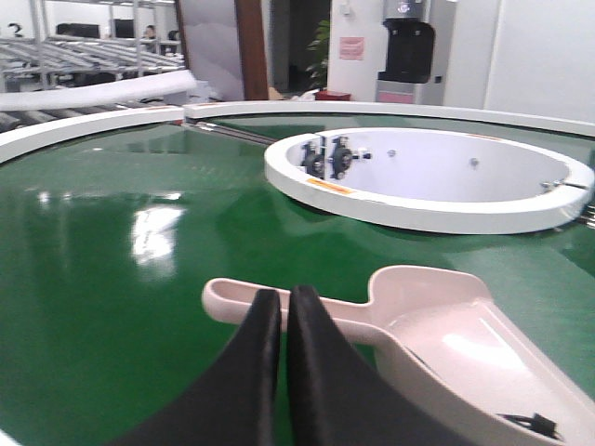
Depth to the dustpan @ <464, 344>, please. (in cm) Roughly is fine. 40 cm
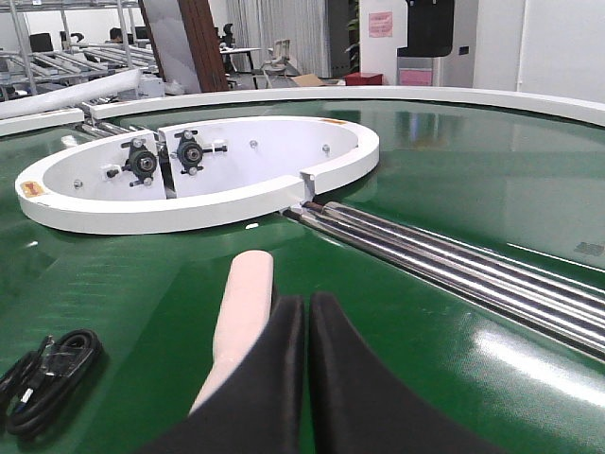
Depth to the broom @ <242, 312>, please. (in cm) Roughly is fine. 34 cm
